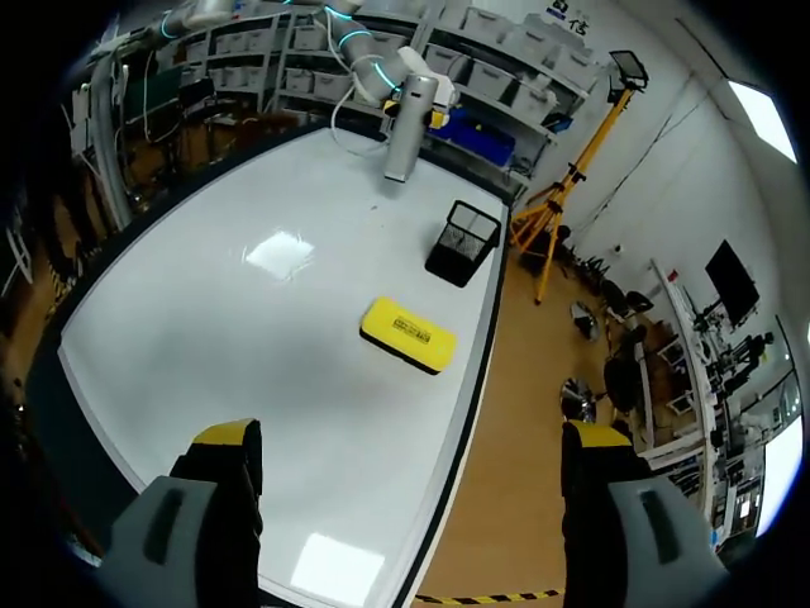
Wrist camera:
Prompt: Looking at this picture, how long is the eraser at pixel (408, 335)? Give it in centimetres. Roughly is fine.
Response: 11

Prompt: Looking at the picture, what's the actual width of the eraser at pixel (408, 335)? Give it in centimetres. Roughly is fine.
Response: 5

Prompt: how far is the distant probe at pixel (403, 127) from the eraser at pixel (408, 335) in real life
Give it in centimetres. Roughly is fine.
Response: 31

